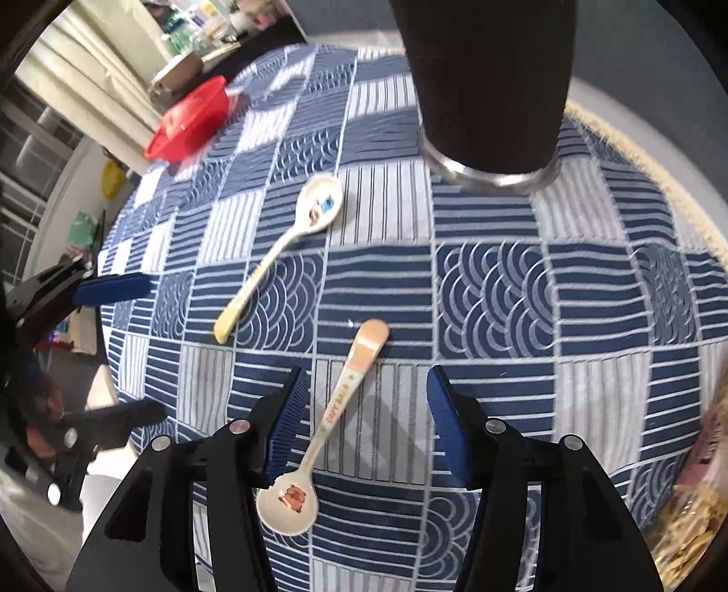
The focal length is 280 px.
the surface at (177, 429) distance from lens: 196 mm
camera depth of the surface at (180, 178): 317 mm
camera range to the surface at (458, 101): 118 mm
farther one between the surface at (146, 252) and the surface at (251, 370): the surface at (146, 252)
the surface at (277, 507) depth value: 130 mm
